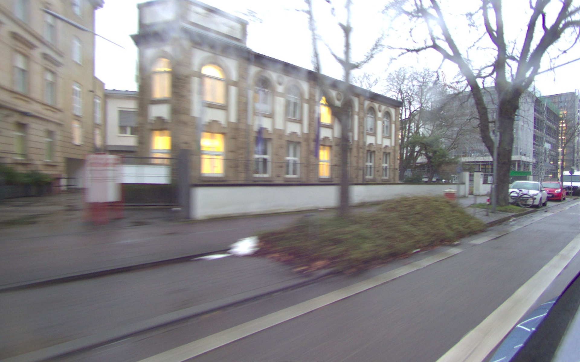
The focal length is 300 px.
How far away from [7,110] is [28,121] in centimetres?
186

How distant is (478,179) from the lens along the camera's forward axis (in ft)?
79.5

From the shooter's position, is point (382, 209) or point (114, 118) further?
point (114, 118)

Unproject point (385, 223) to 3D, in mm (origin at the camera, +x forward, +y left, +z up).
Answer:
(7115, -2350, -1043)

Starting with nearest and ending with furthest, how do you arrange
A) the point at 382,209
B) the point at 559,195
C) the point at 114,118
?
1. the point at 382,209
2. the point at 559,195
3. the point at 114,118

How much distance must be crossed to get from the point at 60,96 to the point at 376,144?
78.7 feet

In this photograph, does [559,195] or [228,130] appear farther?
[559,195]

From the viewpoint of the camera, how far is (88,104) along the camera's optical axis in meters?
25.6

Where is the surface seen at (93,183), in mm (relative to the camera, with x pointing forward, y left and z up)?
(7889, 5073, -151)

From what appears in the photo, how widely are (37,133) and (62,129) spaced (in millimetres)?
2983

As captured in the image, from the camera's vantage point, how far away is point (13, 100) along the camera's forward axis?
16419mm

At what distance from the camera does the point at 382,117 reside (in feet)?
84.0

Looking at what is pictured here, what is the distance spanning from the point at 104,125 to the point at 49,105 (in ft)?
32.3

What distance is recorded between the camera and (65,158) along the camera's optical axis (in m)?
25.3

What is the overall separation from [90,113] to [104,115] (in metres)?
3.27

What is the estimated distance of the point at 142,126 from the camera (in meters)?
15.0

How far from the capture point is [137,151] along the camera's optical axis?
15.1 meters

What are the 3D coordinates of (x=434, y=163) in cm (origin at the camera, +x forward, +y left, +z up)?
(2950, -1457, 138)

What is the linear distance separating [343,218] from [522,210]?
1169cm

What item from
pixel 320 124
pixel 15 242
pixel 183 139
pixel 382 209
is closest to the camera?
pixel 15 242

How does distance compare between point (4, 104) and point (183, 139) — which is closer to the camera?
point (183, 139)

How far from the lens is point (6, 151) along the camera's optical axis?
52.1 feet

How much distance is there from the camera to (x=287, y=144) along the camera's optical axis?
19.6m
